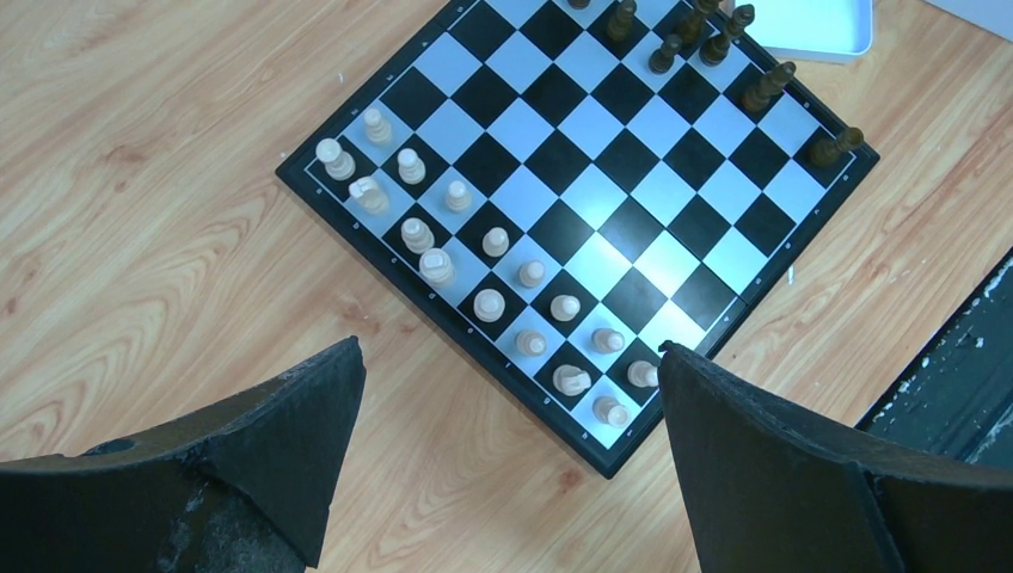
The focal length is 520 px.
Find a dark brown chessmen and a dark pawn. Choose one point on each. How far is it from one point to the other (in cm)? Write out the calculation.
Dark brown chessmen: pixel (772, 84), depth ≈ 31.5 cm
Dark pawn: pixel (663, 59), depth ≈ 33.1 cm
Offset in the image plane ≈ 6.6 cm
Depth offset = 33.1 − 31.5 = 1.6 cm
Straight-line distance = √(offset in the image plane² + depth offset²) = √(6.6² + 1.6²) = 6.8 cm
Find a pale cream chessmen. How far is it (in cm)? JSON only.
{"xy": [571, 381], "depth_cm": 28.2}
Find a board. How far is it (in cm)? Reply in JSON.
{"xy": [649, 188], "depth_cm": 33.2}
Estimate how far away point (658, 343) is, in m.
0.32
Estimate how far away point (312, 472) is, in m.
0.11
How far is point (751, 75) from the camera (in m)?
0.34
